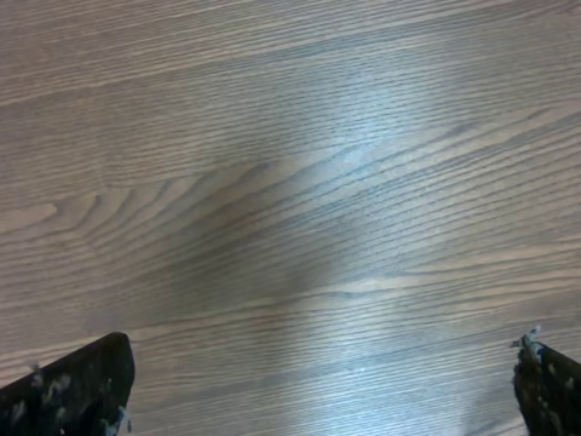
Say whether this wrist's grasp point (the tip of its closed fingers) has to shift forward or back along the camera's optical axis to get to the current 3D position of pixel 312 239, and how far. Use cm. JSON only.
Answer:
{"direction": "forward", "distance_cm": 25.8}

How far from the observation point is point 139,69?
0.347 metres

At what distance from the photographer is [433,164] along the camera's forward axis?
0.341 metres

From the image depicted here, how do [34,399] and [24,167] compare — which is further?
[24,167]

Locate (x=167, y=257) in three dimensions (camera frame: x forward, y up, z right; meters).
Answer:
(0.361, -0.035, -0.108)

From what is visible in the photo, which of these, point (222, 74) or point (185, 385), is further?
point (185, 385)

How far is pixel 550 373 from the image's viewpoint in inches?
3.02

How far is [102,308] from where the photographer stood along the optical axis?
36.8 cm

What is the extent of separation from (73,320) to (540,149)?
448mm

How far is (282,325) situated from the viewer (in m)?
0.361

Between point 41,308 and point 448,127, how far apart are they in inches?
15.58

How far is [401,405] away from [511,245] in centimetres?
18.3

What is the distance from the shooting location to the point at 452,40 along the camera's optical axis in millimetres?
330

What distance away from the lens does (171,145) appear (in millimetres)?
352

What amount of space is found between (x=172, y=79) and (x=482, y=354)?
0.375m

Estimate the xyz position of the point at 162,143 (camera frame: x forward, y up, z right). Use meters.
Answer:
(0.352, 0.064, -0.109)

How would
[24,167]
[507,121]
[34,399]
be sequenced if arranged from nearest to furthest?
[34,399]
[507,121]
[24,167]

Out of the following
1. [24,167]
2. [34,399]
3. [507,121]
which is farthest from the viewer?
[24,167]

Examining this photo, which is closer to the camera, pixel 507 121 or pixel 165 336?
pixel 507 121

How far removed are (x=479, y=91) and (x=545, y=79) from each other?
61 mm

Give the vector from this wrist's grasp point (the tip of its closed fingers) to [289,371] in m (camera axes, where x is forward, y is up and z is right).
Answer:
(0.270, -0.108, -0.008)

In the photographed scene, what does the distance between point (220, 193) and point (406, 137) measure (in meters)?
0.170

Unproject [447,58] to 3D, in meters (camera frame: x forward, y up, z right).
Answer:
(0.332, 0.140, 0.137)

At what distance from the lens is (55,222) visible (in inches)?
14.28

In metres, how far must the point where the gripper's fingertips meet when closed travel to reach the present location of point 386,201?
0.267

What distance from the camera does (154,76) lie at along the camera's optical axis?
1.139 feet

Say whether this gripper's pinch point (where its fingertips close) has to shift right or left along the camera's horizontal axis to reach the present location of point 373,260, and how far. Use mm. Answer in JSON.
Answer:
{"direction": "right", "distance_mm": 67}
